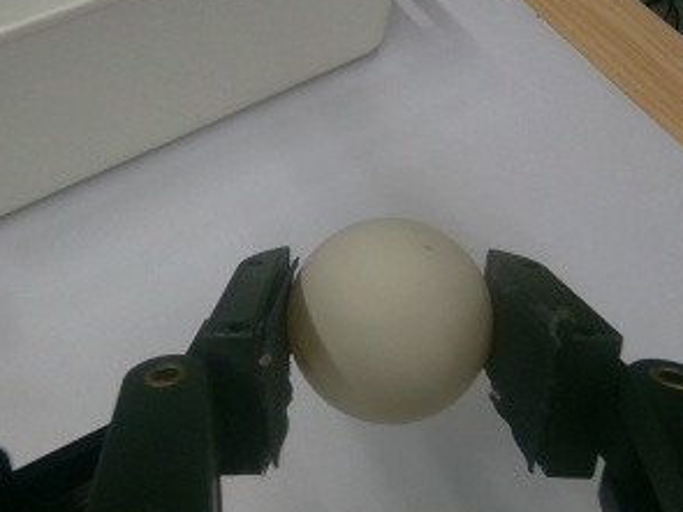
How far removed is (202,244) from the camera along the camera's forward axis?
24.5 centimetres

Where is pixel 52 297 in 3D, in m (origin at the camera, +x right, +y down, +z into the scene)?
(-0.134, 0.019, 0.230)

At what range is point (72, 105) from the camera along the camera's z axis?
0.210m

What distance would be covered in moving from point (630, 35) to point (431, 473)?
32.5cm

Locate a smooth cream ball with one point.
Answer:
(387, 320)

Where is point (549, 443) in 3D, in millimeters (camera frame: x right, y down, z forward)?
(31, 28, 75)

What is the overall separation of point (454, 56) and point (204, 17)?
15.8cm

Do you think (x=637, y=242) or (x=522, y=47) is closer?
(x=637, y=242)

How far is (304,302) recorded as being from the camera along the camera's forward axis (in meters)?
0.088

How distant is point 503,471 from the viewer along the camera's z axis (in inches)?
8.12

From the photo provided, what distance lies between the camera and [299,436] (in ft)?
0.685

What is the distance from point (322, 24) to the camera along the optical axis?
0.253 m

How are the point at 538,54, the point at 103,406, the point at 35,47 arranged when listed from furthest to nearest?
the point at 538,54, the point at 103,406, the point at 35,47

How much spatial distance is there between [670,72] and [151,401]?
39.0 cm

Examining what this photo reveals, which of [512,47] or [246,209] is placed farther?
[512,47]

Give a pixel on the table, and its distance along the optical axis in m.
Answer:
(566, 195), 0.267 m

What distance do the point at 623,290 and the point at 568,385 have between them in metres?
0.202

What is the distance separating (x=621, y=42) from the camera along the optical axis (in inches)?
13.60

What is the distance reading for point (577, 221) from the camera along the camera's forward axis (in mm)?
261
